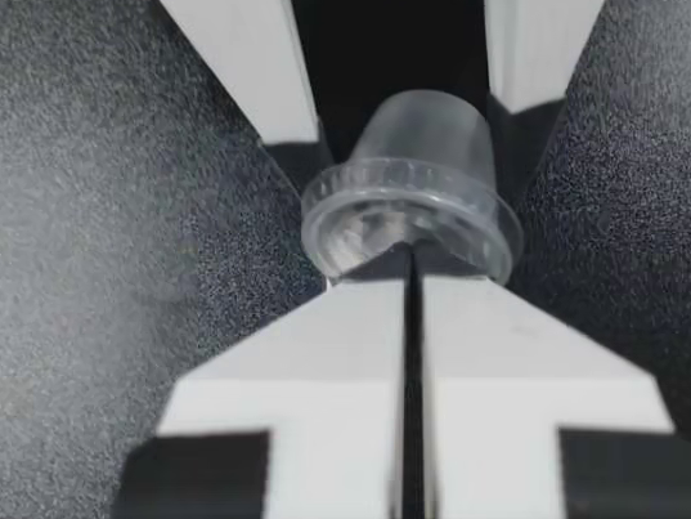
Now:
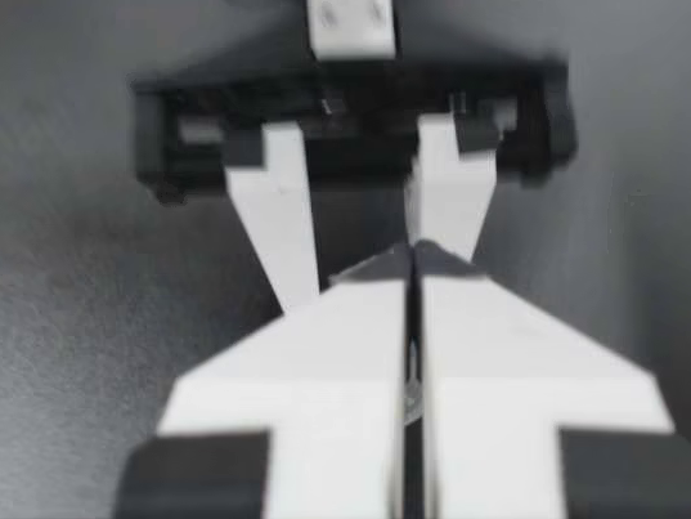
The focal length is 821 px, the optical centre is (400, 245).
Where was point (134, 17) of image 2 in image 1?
out of view
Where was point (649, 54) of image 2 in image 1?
out of view
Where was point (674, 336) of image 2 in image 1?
out of view
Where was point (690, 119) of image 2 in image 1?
out of view
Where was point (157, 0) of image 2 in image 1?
out of view
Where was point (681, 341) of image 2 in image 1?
out of view
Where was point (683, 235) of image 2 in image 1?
out of view
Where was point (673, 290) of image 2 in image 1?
out of view
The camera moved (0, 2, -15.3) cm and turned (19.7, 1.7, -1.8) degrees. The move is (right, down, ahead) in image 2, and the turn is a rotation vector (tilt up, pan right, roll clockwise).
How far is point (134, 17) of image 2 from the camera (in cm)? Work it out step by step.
Match in image 1: out of view, so can't triangulate
Depth by eye ≈ 41.3 cm
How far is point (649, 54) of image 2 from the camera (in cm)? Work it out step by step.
Match in image 1: out of view, so can't triangulate
Depth by eye ≈ 40.7 cm
